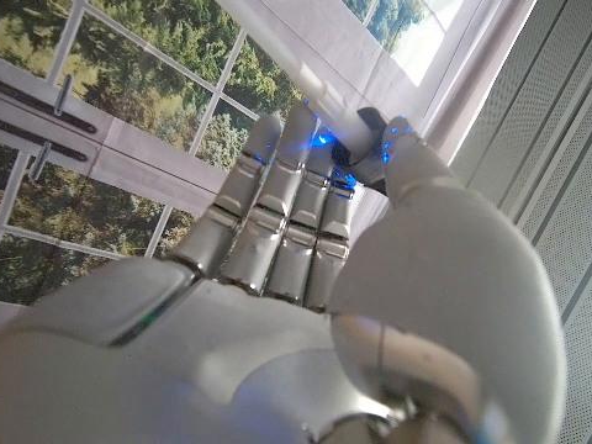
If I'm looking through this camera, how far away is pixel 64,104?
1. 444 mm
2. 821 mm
1. 444 mm
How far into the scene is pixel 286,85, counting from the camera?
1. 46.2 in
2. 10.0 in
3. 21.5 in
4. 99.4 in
3. 21.5 in
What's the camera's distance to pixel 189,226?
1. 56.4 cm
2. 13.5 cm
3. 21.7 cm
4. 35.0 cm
1. 56.4 cm
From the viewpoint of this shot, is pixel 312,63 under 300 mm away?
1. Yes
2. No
2. No
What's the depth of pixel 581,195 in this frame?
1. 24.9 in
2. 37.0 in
2. 37.0 in
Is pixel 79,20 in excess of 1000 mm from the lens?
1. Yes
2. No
2. No
